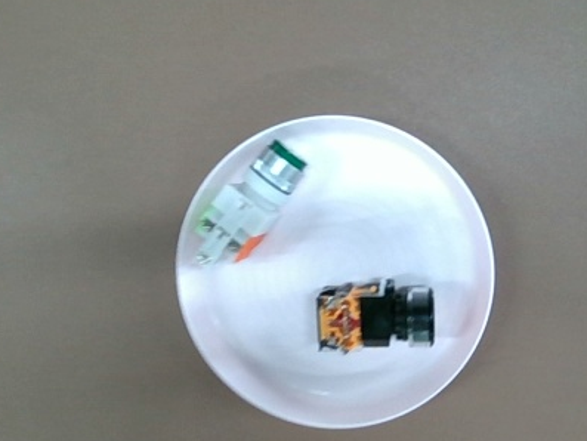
Input: Next, the distance between the orange switch located at (x=373, y=318) and the point at (x=323, y=91). (Unit: inches)
Output: About 5.3 in
Input: Next, the distance between the point at (x=130, y=136) and the point at (x=463, y=173). (Unit: inches)
Output: About 7.8 in
Input: Next, the distance between the point at (x=218, y=400) and the point at (x=148, y=119). (Unit: inches)
Output: About 7.0 in
